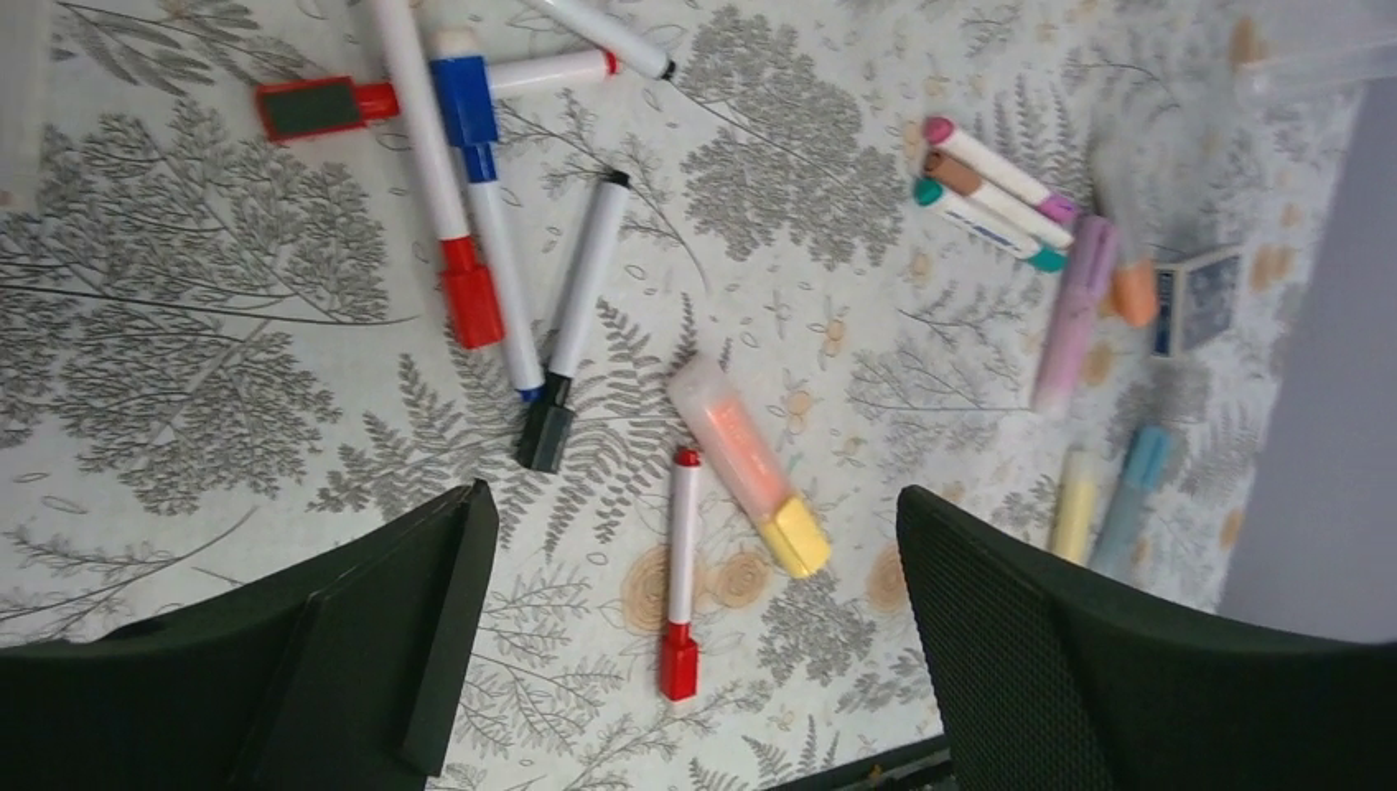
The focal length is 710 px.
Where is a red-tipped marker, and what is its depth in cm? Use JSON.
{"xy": [676, 643], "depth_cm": 29.0}
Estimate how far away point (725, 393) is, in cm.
27.5
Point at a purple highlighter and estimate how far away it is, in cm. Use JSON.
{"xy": [1093, 251], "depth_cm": 40.0}
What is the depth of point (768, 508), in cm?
29.7
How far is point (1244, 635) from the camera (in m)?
0.070
